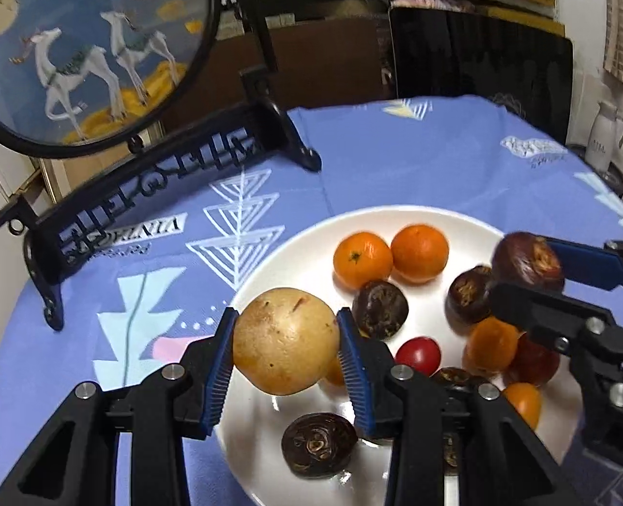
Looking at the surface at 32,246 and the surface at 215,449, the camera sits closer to the surface at 215,449.
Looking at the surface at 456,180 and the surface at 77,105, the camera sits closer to the surface at 77,105.
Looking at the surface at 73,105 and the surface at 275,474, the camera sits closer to the surface at 275,474.
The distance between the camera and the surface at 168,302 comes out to 9.7 inches.
